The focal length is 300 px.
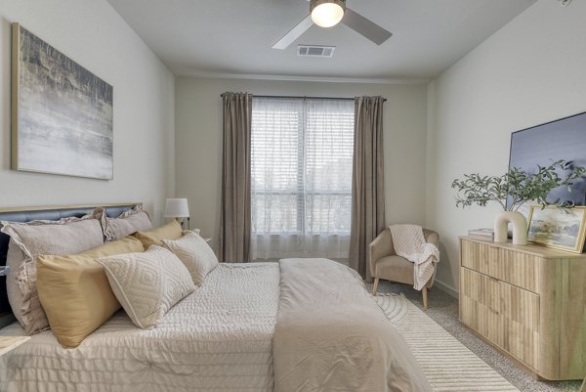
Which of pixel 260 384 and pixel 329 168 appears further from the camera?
pixel 329 168

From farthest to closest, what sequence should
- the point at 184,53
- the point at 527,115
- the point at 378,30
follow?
the point at 184,53 > the point at 527,115 > the point at 378,30

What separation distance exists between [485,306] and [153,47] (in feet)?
13.4

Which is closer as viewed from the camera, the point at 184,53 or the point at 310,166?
the point at 184,53

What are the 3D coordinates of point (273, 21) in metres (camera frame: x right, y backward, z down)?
(-0.18, -2.77, -1.62)

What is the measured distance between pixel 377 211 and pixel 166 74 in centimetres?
328

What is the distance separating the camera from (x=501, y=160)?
9.67 feet

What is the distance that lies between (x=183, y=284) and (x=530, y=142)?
2977 millimetres

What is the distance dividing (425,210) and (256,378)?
12.1ft

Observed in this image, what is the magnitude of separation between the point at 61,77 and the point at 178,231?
4.64 feet

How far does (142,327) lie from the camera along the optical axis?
141 cm

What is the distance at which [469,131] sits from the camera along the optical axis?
342cm

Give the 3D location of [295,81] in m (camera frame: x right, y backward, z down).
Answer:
(0.03, -4.16, -1.59)

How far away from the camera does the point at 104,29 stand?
244 centimetres

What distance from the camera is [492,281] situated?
2408mm

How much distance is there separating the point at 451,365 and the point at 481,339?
581mm

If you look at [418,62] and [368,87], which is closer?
[418,62]

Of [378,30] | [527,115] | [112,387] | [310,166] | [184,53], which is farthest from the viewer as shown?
[310,166]

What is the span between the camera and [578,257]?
75.8 inches

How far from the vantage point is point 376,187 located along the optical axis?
163 inches

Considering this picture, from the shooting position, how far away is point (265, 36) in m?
3.04

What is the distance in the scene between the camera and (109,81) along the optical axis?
8.20 feet

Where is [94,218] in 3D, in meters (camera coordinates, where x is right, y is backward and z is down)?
(-1.35, -2.04, 0.15)
